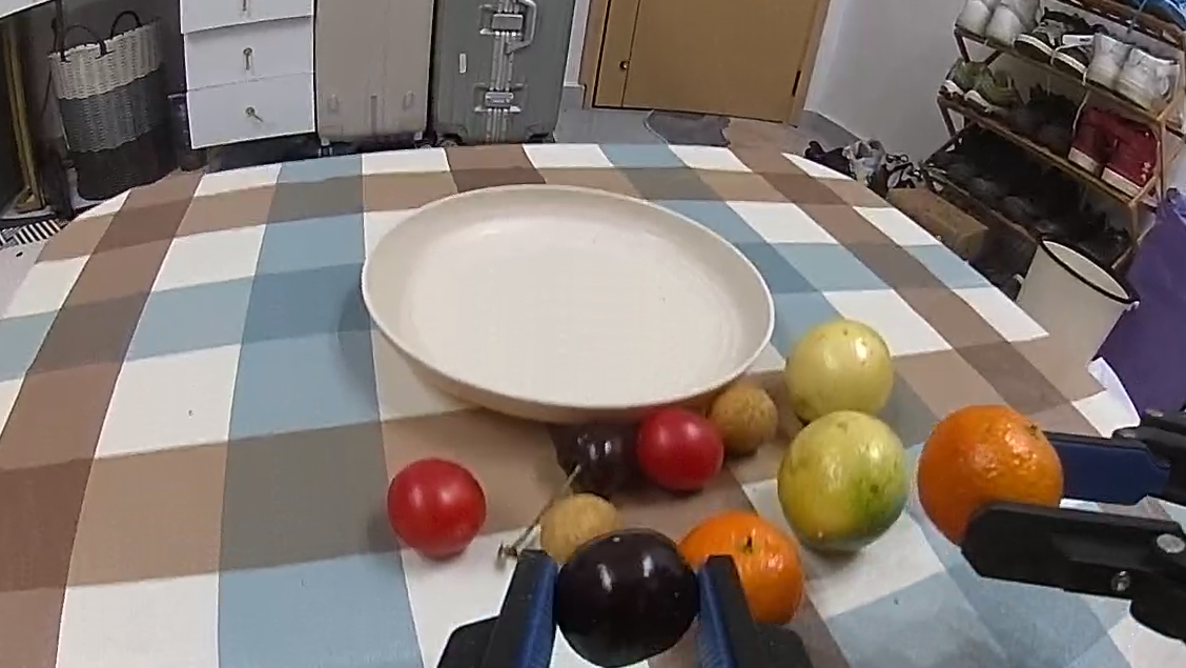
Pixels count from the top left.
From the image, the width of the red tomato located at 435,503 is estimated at 0.03 m.
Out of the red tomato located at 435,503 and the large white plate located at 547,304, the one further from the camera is the large white plate.
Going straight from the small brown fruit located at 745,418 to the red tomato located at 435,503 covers 0.13 m.
